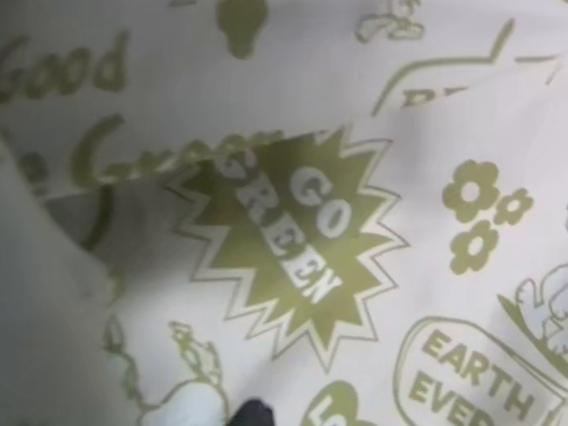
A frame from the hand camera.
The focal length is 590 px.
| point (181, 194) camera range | 158 mm. |
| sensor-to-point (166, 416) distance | 169 mm. |
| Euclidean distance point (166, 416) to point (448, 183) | 89 mm. |
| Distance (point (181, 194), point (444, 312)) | 78 mm. |
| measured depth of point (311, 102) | 121 mm. |
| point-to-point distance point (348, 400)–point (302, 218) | 54 mm. |
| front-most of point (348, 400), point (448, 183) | Point (448, 183). |
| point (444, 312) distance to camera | 170 mm. |
